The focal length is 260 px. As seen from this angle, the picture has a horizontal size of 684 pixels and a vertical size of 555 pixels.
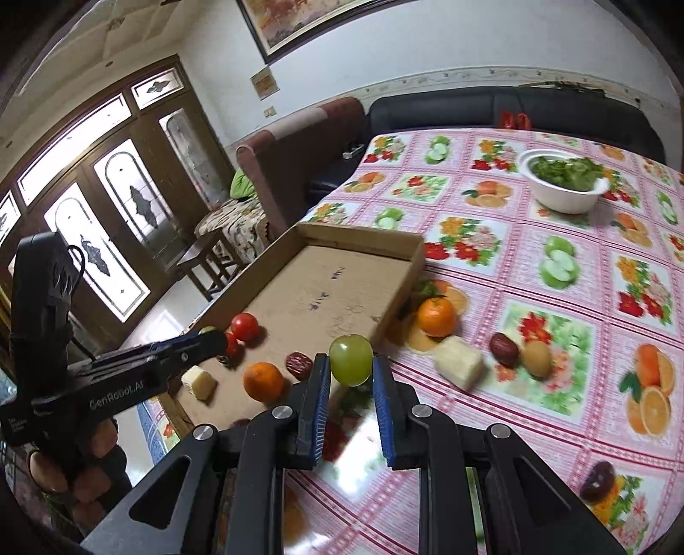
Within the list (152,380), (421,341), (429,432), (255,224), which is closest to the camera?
(429,432)

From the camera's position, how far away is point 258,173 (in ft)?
3.96

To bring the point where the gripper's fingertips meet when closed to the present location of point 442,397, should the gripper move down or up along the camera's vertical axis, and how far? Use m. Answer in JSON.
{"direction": "down", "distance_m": 0.043}

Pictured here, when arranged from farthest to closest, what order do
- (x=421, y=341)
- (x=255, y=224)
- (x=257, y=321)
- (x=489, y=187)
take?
(x=255, y=224)
(x=489, y=187)
(x=257, y=321)
(x=421, y=341)

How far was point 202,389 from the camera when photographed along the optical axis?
9.20 inches

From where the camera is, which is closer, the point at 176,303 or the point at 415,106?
the point at 415,106

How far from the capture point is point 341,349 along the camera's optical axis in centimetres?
12.2

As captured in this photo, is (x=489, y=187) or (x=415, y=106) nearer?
(x=489, y=187)

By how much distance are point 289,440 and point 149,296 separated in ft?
10.66

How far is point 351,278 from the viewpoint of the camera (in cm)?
30.6

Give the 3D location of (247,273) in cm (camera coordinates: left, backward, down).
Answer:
(13.6, -33.4, -2.7)

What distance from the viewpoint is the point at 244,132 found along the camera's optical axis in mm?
2434

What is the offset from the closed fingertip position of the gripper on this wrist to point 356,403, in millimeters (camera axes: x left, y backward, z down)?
(-5, -72, 52)

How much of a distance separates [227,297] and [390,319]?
8.35 inches

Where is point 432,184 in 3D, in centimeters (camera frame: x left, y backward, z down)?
(-14.4, -41.2, -18.9)

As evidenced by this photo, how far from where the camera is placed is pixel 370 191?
460 millimetres

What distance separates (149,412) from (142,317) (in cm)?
298.9

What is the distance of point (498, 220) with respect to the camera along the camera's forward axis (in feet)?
0.97

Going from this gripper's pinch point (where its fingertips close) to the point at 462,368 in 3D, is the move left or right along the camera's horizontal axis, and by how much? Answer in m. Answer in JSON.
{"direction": "right", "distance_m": 0.079}

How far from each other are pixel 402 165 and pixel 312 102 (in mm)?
1891

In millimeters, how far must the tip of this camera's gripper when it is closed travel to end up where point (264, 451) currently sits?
76

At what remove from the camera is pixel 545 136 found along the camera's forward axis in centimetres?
33.4

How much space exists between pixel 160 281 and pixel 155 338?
0.85m

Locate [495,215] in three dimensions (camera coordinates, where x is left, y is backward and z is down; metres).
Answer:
(-0.197, -0.304, -0.105)

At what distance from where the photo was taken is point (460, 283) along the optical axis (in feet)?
0.83

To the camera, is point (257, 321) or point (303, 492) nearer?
point (303, 492)

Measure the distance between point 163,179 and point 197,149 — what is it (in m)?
0.56
